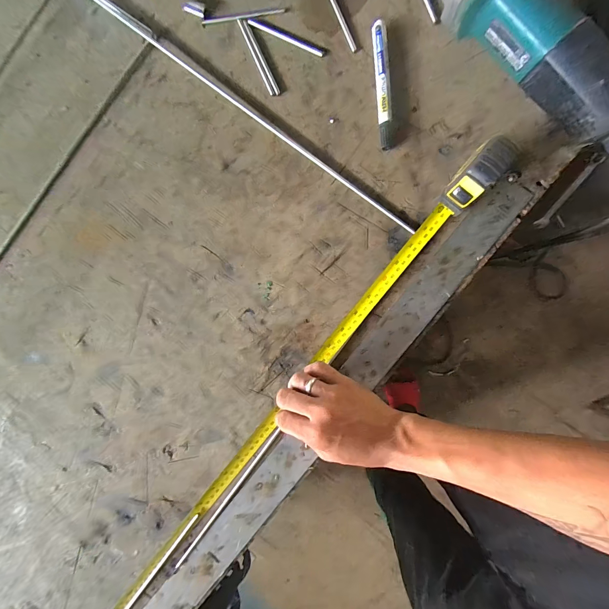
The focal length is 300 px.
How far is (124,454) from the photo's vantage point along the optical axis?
1.242 ft

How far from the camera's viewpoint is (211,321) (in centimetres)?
37.0

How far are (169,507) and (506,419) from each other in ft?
3.706

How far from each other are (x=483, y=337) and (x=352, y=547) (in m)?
0.923

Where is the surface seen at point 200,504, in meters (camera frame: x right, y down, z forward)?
(-0.128, 0.246, 0.368)

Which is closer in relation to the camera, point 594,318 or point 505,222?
point 505,222

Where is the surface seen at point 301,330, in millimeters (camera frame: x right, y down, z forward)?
(-3, 31, 364)

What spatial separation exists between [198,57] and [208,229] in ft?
0.699

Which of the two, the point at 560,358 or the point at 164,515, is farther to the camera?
the point at 560,358

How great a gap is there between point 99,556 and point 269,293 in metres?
0.392

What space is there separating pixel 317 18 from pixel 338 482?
1251 mm

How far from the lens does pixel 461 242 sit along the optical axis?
13.81 inches

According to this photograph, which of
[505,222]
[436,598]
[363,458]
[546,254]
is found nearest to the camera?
[363,458]

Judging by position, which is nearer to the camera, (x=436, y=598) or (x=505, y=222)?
(x=505, y=222)

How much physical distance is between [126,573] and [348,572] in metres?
1.085

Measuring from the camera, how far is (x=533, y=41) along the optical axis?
11.54 inches

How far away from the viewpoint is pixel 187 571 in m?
0.369

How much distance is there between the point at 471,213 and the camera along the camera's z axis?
1.127 feet

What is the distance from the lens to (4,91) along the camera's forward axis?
1.261 ft

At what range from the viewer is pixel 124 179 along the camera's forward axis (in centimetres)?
38.4

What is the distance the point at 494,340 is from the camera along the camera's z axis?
1066mm

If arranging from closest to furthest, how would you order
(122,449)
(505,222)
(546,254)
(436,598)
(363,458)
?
1. (363,458)
2. (505,222)
3. (122,449)
4. (436,598)
5. (546,254)

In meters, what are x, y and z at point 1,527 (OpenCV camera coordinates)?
(-0.393, 0.290, 0.387)
